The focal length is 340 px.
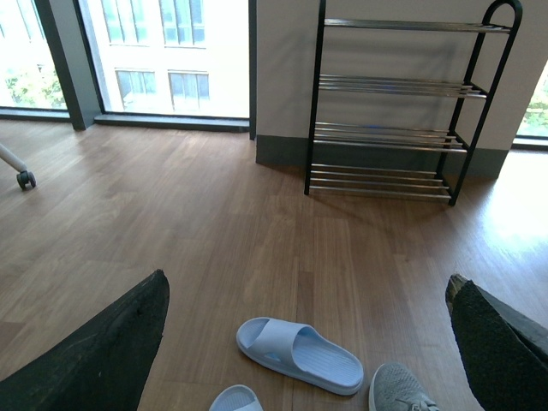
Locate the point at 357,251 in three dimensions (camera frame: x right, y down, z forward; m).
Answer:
(0.214, 0.105, 0.880)

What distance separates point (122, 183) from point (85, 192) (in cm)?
12.4

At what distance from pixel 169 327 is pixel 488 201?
100.9 centimetres

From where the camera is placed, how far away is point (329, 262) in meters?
0.848

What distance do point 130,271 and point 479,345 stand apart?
0.854m

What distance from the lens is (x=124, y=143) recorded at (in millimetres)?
1605

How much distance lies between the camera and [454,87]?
1030 mm

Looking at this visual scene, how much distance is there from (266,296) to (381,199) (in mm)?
551

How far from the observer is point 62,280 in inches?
31.77

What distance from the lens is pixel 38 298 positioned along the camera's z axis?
2.489ft

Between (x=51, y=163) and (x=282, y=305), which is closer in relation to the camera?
(x=282, y=305)

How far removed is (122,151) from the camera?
1509 millimetres

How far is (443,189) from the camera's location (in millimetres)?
1147

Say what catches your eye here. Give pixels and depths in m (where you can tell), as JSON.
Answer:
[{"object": "caster wheel", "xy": [25, 179], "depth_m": 1.237}, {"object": "rack", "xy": [393, 129]}]

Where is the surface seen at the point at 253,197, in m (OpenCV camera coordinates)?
(-0.067, -0.043, 1.135)

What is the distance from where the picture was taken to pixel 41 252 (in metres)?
0.906

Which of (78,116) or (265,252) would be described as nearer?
(265,252)

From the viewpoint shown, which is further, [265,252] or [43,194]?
[43,194]
